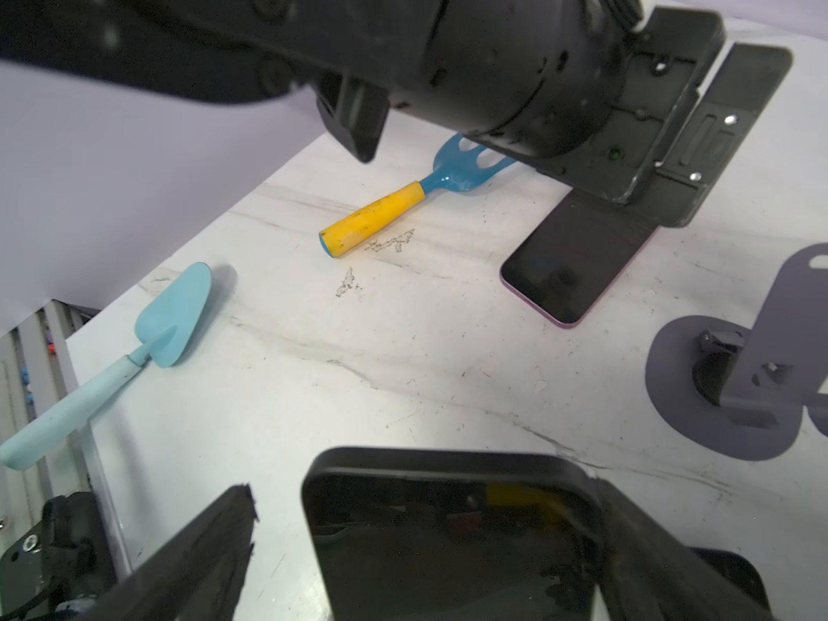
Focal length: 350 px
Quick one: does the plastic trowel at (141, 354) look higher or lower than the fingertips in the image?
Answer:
higher
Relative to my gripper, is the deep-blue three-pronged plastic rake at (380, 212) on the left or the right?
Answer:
left
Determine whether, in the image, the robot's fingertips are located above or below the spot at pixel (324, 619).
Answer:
above
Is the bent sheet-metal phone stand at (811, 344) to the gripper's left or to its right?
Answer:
right
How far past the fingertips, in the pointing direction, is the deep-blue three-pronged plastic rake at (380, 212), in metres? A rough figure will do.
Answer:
0.25
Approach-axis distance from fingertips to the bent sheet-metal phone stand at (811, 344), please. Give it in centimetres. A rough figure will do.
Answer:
7
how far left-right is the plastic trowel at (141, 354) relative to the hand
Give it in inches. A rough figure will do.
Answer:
left 10
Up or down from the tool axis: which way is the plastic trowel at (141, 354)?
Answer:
down
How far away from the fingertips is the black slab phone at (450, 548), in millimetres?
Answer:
15
